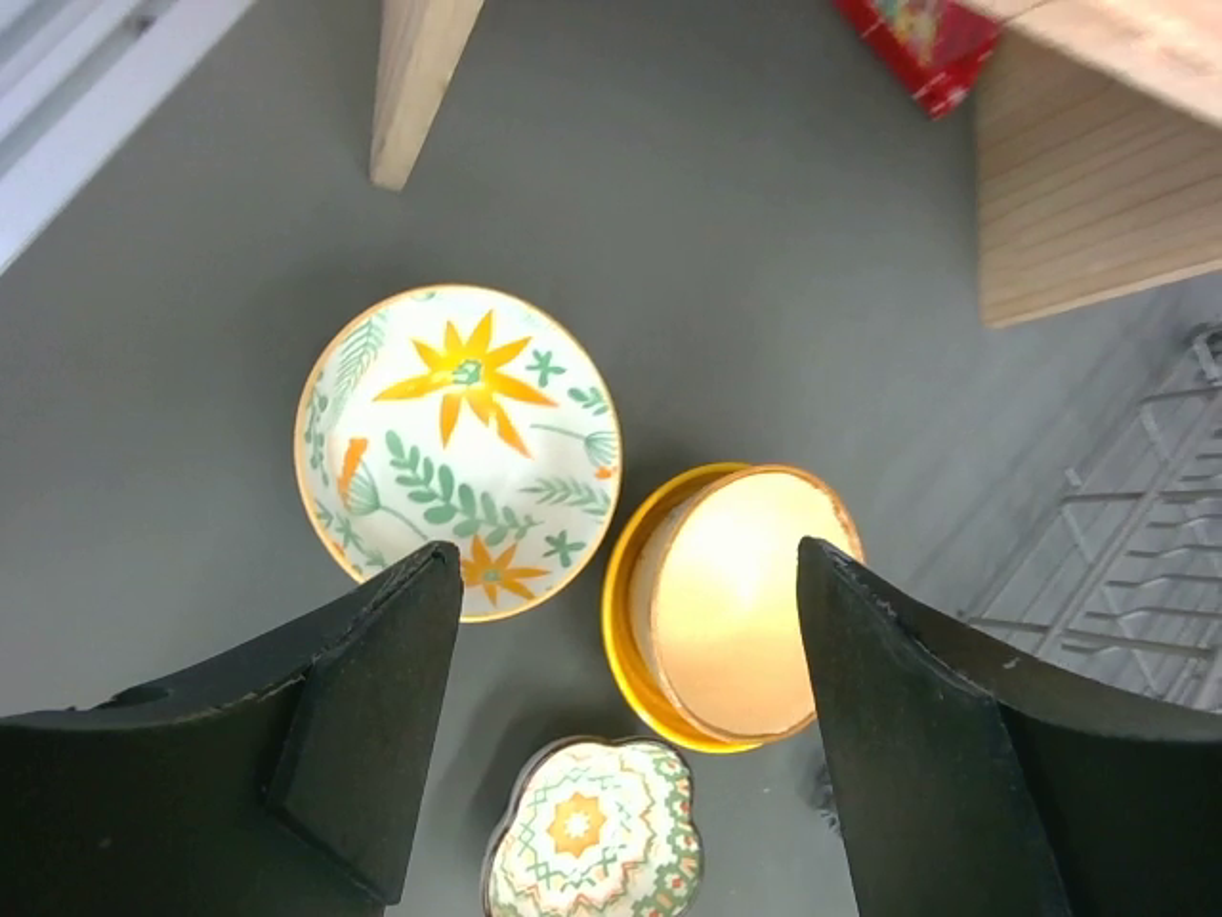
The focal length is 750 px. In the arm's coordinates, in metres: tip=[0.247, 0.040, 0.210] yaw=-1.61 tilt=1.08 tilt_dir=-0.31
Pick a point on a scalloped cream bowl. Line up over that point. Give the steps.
Scalloped cream bowl: pixel (587, 849)
Spot straight below the gripper: (426, 562)
Gap right in the image ≈ 0.075 m
Gap up in the image ≈ -0.127 m
Image right, in the arm's axes = (cos(yaw), sin(yaw)) = (cos(-1.61), sin(-1.61)) = (-0.039, -0.999)
Image up, in the arm's axes = (-sin(yaw), cos(yaw)) = (0.999, -0.039)
Move = gap right × image right + gap up × image up = 0.075 × (-0.039, -0.999) + (-0.127) × (0.999, -0.039) = (-0.130, -0.070) m
Goal = tip + move = (0.247, 0.040) + (-0.130, -0.070) = (0.117, -0.030) m
Distance to move = √((-0.130)² + (-0.070)²) = 0.148 m
Lined up to begin with (within 0.02 m)? 0.148 ≥ 0.02, so no
